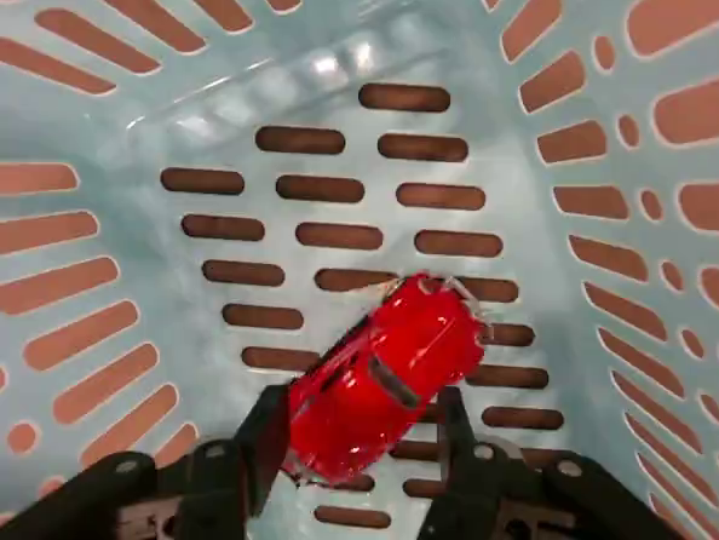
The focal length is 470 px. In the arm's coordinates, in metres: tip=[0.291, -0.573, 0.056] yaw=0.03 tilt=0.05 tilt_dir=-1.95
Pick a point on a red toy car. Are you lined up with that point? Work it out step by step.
Red toy car: at (387, 372)
Spot straight below the gripper: (368, 386)
Offset right in the image ≈ 0.006 m
Offset up in the image ≈ 0.005 m
Image right, in the arm's axes = (cos(yaw), sin(yaw)) = (cos(0.03), sin(0.03)) = (1.000, 0.030)
Image up, in the arm's axes = (-sin(yaw), cos(yaw)) = (-0.030, 1.000)
Move = offset right × image right + offset up × image up = 0.006 × (1.000, 0.030) + 0.005 × (-0.030, 1.000) = (0.006, 0.005) m
Target = tip + move = (0.291, -0.573) + (0.006, 0.005) = (0.297, -0.568) m
Distance to move = √(0.006² + 0.005²) = 0.008 m
Lined up (within 0.02 m)? 0.008 < 0.02, so yes
